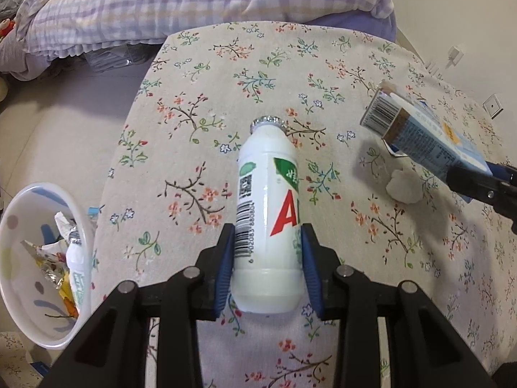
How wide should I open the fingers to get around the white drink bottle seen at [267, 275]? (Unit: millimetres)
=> Side to side, the width of the white drink bottle seen at [267, 275] is about 31 mm.
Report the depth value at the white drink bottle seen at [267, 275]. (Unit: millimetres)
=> From the lens, the white drink bottle seen at [267, 275] is about 92 mm away.
